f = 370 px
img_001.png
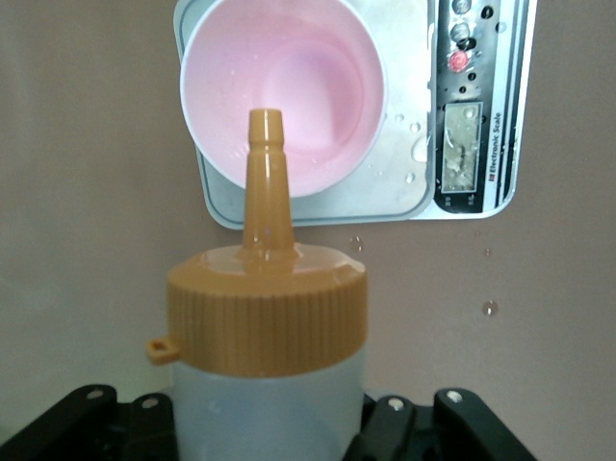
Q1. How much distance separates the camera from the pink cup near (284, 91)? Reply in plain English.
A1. The pink cup near (284, 91) sits about 19.8 centimeters away.

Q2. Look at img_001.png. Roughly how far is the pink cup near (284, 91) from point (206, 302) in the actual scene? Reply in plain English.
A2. I'd say 14.9 centimeters.

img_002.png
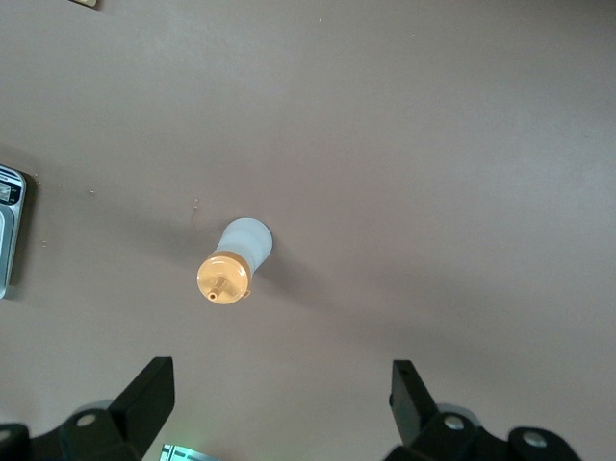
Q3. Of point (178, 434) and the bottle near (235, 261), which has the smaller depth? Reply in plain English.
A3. The bottle near (235, 261), I think.

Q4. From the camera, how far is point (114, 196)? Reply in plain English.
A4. Maybe 52.9 centimeters.

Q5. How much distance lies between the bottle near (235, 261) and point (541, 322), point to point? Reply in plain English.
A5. The distance is about 45.8 centimeters.

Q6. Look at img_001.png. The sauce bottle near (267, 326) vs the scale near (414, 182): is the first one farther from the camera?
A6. no

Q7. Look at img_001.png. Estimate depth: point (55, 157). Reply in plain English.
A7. That's 28.8 centimeters.

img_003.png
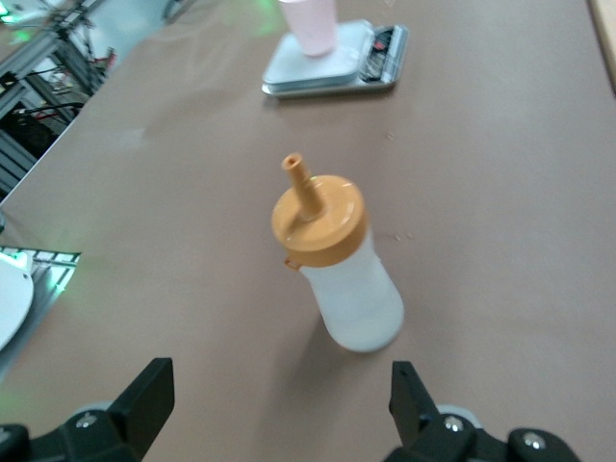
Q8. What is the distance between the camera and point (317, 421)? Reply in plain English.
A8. About 29.3 centimeters from the camera.

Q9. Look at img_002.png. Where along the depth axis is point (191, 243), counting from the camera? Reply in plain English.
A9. Depth: 54.0 centimeters.

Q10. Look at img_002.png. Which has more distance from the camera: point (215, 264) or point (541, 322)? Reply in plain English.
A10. Point (541, 322).

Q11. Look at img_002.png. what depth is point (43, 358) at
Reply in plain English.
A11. Roughly 59.6 centimeters from the viewpoint.

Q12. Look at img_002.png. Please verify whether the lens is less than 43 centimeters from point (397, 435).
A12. no

